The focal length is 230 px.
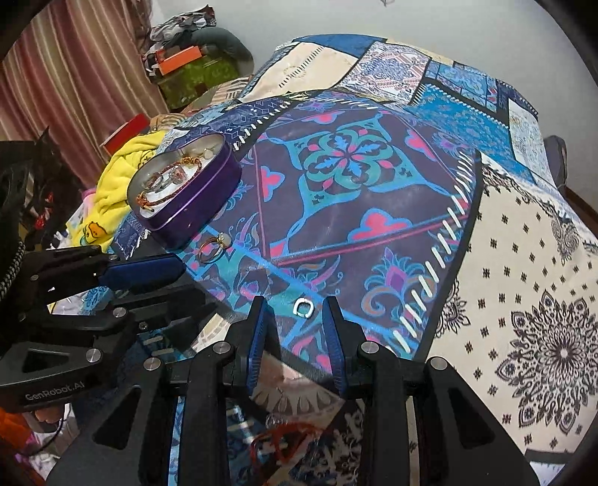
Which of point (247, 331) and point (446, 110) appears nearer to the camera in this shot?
point (247, 331)

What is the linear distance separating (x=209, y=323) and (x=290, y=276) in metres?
0.055

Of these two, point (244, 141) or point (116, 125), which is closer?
point (244, 141)

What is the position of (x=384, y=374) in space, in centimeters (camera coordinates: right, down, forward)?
(3.0, 4.1, 6.1)

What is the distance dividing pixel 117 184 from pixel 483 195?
0.578 meters

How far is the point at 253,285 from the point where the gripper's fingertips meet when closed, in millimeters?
27

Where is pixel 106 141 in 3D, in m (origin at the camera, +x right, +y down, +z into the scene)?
(-0.922, -0.526, 0.781)

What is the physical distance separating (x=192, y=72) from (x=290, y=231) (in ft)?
5.101

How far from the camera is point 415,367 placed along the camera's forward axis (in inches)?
2.62

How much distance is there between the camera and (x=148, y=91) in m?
1.173

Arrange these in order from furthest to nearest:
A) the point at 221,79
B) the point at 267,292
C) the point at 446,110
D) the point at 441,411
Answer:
the point at 221,79, the point at 446,110, the point at 267,292, the point at 441,411

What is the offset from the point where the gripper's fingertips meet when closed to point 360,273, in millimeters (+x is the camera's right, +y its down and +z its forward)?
(39, -21, 1)

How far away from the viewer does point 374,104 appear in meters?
0.205

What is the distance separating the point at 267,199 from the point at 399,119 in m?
0.150

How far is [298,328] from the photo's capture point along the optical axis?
0.118 metres

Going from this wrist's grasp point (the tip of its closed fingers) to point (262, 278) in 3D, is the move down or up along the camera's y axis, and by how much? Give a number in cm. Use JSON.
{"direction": "up", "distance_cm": 1.8}

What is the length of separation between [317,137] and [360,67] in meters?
0.435

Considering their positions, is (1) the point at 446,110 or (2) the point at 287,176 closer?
(2) the point at 287,176

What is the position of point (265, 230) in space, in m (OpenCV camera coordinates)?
(-0.017, -0.011, 0.150)

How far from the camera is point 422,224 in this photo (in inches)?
5.12

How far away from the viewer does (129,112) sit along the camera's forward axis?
1174 mm

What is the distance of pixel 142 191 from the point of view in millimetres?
171

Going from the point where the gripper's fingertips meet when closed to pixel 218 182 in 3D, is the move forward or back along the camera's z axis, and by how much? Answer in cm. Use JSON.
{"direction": "forward", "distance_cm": 2.8}

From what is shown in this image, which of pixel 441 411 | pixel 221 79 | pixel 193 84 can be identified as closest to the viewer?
pixel 441 411

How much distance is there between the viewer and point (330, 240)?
14.0 cm

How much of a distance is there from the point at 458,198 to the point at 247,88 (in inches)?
19.78

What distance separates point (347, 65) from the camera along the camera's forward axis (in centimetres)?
42.2
